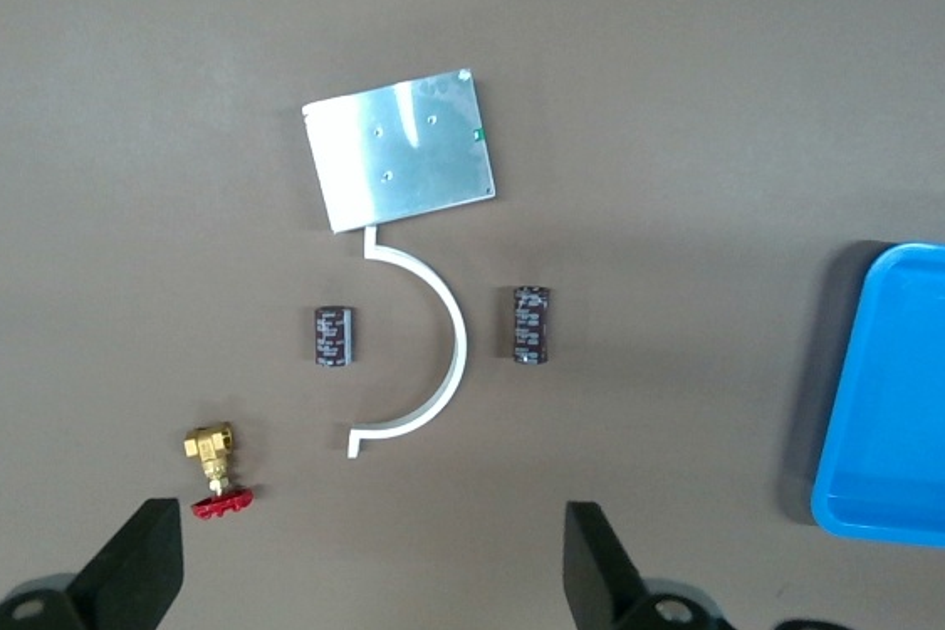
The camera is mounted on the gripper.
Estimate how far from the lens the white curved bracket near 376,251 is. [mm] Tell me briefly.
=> Close to 525 millimetres.
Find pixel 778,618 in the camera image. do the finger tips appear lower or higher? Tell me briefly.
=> In the camera image, the finger tips appear higher than pixel 778,618.
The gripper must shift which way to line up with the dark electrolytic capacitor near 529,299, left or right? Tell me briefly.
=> Looks like right.
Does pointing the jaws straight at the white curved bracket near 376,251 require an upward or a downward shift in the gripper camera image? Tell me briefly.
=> Up, toward the white curved bracket near 376,251.
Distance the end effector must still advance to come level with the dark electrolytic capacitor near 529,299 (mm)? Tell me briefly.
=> 369 millimetres along the approach axis.
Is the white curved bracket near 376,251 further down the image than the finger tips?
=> No.
